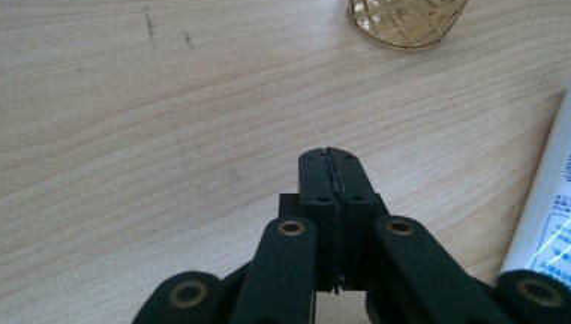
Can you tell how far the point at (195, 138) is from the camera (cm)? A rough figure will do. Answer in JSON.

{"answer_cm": 17}

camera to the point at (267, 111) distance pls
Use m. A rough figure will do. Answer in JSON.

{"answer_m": 0.18}

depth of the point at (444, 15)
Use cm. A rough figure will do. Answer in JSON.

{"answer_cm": 19}

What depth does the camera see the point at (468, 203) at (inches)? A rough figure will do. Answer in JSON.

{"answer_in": 6}

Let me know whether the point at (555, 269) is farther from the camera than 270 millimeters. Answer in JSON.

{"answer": false}

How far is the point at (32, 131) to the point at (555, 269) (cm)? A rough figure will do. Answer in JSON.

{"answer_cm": 25}

